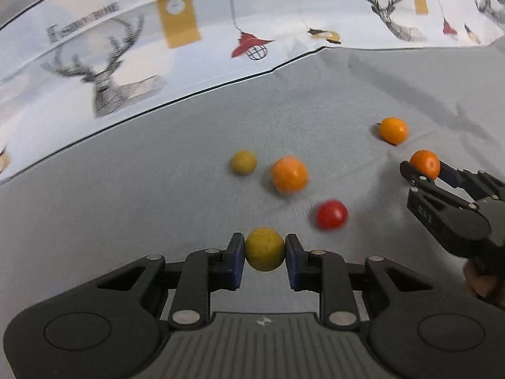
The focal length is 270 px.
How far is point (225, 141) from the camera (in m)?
0.309
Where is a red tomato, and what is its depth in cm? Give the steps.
Position in the image: (332, 214)
Endpoints: (316, 216), (347, 212)
Apparent size = √((347 - 316)² + (216 - 212)²) = 31 px
Real size ≈ 3.0 cm
Distance = focal length · real size / apparent size = 270 · 3.0 / 31 = 26.1 cm
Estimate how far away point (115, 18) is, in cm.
32.1
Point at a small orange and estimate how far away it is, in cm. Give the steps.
Position in the image: (288, 172)
Endpoints: (289, 155), (289, 192)
Apparent size = 192 - 155 = 37 px
Real size ≈ 3.7 cm
Distance = focal length · real size / apparent size = 270 · 3.7 / 37 = 27.0 cm
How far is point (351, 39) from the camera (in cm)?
42.8
